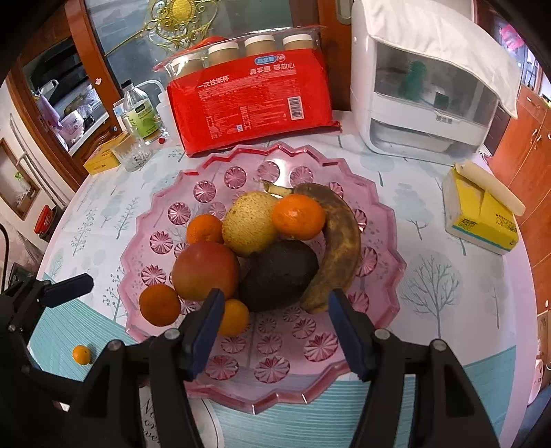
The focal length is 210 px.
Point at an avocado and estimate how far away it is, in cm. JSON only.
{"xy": [279, 276], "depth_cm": 17.5}
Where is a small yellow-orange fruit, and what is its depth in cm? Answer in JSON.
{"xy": [234, 317], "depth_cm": 17.3}
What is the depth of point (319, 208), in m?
0.171
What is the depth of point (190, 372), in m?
0.060
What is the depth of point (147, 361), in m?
0.061
